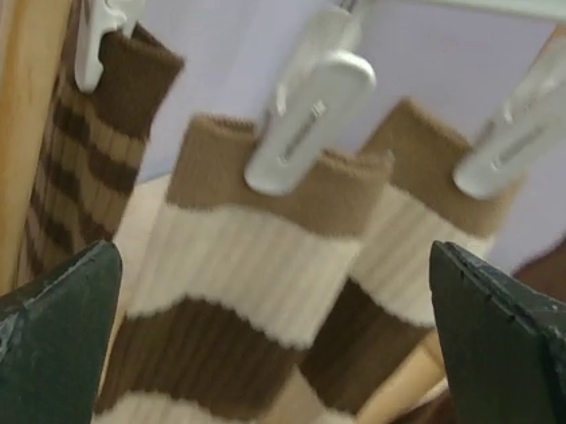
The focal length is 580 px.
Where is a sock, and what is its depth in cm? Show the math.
Location: (248, 255)
Opposite edges: (132, 293), (302, 353)
Size in the image = √((302 - 132)² + (353 - 293)²) = 180 px
Actual size ≈ 6.4 cm
Distance from the camera = focal length · actual size / size in the image = 580 · 6.4 / 180 = 20.6 cm
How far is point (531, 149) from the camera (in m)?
0.184
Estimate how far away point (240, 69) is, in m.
0.740
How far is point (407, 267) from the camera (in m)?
0.212
